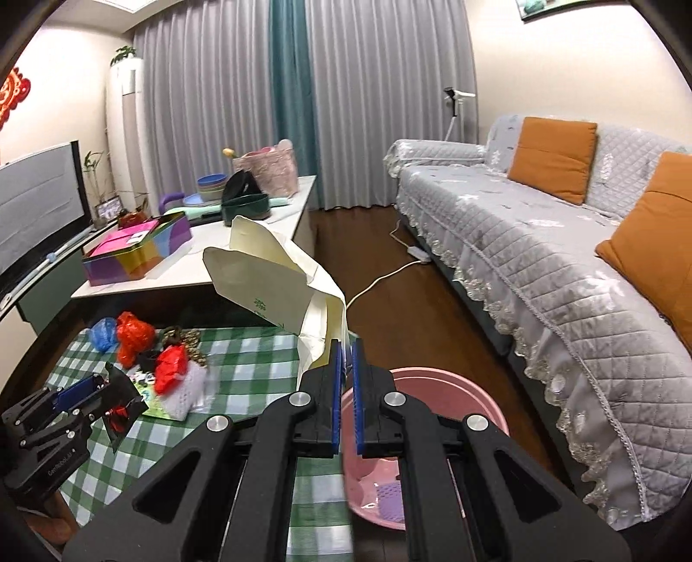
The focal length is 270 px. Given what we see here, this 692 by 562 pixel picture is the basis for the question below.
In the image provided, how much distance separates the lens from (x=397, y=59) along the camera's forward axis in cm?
157.1

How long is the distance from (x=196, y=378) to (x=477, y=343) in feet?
2.603

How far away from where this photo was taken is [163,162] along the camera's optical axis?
1803 millimetres

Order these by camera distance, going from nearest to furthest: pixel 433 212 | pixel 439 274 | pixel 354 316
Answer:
pixel 354 316, pixel 433 212, pixel 439 274

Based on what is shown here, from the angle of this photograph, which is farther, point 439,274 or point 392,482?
point 439,274

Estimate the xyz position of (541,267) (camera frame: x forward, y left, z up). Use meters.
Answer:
(0.452, -0.415, 0.035)

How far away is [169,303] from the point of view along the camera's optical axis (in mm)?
418

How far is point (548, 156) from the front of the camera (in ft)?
2.802

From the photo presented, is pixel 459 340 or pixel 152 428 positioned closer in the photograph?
pixel 152 428

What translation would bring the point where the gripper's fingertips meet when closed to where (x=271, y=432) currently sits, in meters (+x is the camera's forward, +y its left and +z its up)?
(-0.065, 0.022, -0.005)

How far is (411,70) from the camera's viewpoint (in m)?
1.626

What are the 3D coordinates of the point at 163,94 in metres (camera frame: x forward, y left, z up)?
(1.483, 1.626, 1.691)

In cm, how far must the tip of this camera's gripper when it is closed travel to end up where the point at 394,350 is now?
71.5

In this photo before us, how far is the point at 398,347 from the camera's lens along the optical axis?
817 millimetres

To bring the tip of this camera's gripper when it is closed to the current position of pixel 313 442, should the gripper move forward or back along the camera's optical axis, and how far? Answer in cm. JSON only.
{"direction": "back", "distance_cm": 6.4}

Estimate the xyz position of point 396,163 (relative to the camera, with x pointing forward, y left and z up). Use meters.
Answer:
(1.562, -0.325, 0.773)

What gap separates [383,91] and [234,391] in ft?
7.437

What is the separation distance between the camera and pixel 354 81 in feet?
5.530

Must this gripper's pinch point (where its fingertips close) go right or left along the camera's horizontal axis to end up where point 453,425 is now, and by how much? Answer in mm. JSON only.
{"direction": "right", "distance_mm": 33}

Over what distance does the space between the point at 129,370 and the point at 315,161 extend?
2049 millimetres

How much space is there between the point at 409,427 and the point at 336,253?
1.422 metres

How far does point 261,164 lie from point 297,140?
124.5cm

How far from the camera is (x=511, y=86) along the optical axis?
1.175m

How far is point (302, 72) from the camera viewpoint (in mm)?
1591

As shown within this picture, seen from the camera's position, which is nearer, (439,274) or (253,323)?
(253,323)

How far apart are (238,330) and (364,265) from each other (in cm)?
93.3

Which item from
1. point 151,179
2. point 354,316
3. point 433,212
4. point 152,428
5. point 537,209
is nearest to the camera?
point 152,428
